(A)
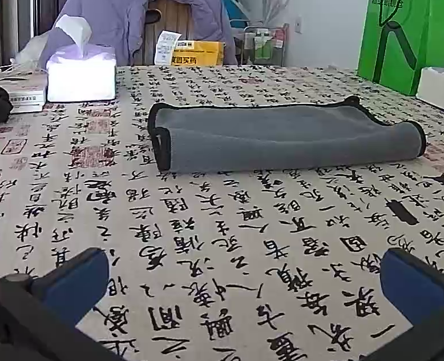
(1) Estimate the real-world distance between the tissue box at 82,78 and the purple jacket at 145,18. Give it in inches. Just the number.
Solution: 27
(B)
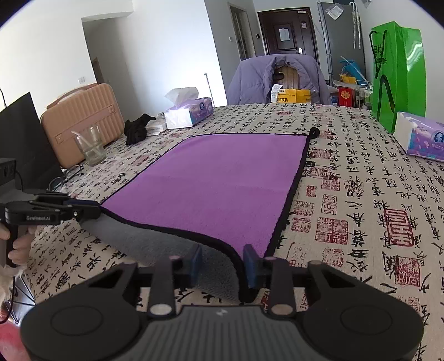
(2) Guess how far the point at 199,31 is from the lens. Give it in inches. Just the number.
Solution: 83
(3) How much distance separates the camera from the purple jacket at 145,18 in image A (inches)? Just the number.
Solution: 46
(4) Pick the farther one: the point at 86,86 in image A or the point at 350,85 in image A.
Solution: point at 350,85 in image A
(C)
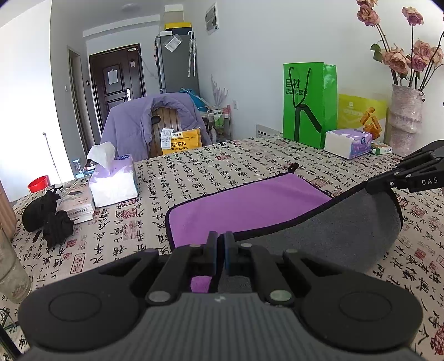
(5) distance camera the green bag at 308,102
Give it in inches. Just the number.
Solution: 22
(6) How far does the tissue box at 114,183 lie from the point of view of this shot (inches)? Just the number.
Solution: 15
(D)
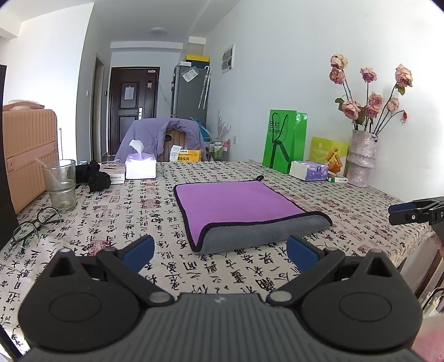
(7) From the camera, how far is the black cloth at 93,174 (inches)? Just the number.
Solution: 20
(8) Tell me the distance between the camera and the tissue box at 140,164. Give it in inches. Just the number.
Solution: 24
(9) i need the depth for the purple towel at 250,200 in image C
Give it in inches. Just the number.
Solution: 14
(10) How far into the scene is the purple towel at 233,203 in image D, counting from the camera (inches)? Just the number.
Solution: 19
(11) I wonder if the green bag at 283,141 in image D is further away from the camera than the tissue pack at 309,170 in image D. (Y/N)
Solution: Y
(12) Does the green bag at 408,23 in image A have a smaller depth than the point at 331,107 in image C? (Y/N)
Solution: N
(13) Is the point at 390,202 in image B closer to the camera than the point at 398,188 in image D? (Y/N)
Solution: Y
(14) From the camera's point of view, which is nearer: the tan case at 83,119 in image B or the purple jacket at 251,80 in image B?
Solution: tan case
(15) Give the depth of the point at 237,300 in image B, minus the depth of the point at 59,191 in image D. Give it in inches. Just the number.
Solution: -8
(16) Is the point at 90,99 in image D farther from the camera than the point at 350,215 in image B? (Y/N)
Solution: Y
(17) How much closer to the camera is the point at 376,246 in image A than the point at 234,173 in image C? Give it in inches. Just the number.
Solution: 7
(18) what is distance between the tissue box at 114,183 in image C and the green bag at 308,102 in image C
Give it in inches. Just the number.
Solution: 22
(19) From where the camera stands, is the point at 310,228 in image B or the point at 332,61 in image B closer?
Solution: point at 310,228 in image B
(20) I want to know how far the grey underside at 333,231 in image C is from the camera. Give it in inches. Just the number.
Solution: 7
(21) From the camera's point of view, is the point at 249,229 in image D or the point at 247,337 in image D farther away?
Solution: point at 249,229 in image D
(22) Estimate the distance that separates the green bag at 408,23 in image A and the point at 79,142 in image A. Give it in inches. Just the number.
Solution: 24
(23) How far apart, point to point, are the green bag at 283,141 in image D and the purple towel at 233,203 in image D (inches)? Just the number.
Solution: 19
